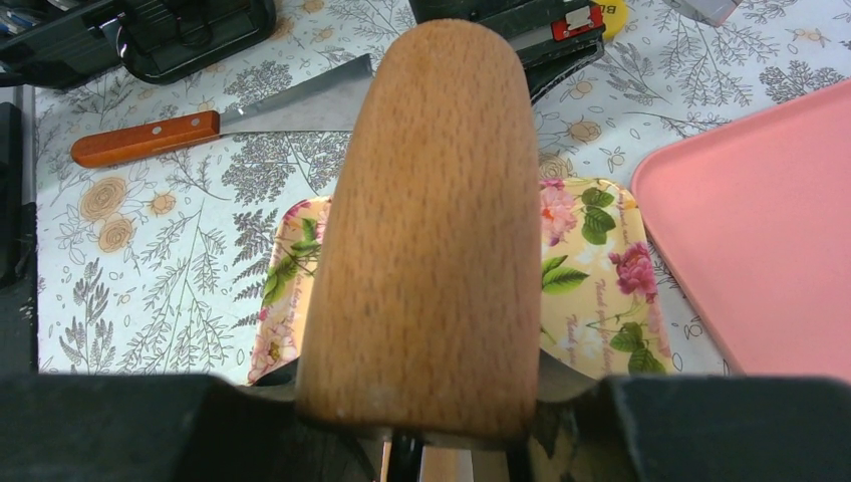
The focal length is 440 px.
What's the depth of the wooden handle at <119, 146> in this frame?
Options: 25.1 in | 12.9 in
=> 12.9 in
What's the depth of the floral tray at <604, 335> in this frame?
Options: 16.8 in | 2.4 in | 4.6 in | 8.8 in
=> 8.8 in
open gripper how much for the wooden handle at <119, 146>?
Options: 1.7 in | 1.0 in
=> 1.0 in
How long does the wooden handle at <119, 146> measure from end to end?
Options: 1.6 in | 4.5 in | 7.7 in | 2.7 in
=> 4.5 in
